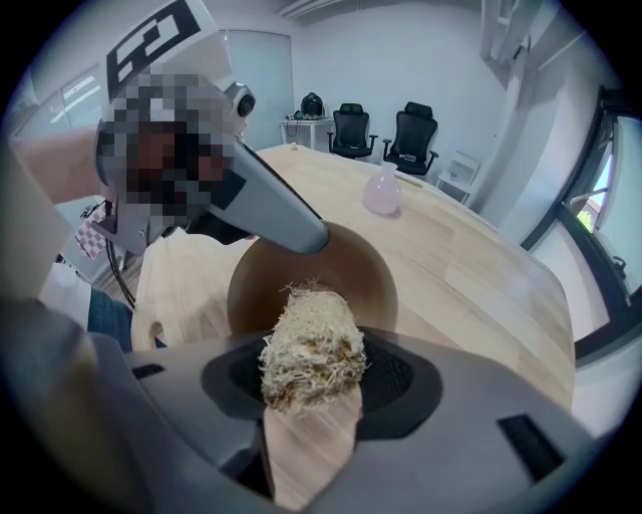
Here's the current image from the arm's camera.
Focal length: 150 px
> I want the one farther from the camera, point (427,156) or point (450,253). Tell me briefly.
Point (427,156), I'd say.
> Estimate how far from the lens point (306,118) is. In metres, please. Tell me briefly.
1.85 m, roughly.
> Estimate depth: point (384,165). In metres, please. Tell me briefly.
Estimated at 0.25 m.
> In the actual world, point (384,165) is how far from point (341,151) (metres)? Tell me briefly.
I get 2.01 m.
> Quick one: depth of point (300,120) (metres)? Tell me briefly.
About 1.91 m.
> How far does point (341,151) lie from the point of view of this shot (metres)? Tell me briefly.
Close to 1.82 m.
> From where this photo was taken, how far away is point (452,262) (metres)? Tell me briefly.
Estimated at 0.21 m.
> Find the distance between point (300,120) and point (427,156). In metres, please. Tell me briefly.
Approximately 1.95 m.
